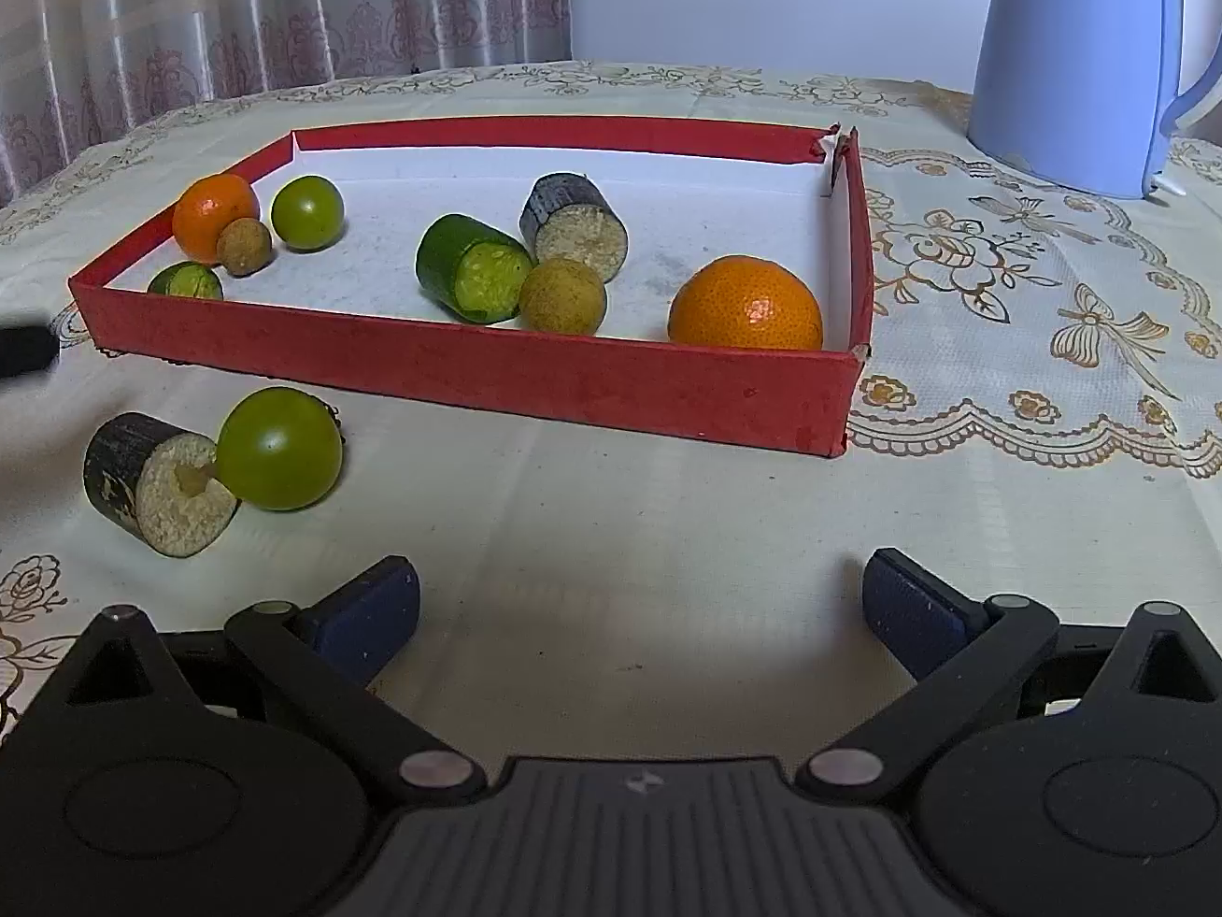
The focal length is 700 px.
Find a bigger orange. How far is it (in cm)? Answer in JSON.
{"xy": [745, 305], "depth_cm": 18.2}
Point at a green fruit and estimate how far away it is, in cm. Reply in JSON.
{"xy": [280, 450], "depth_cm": 16.3}
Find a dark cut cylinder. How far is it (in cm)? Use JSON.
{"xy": [156, 485], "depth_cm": 14.6}
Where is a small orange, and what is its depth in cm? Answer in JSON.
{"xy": [215, 216], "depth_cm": 27.5}
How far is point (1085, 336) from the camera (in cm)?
24.1
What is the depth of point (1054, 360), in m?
0.23
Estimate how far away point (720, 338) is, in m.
0.18
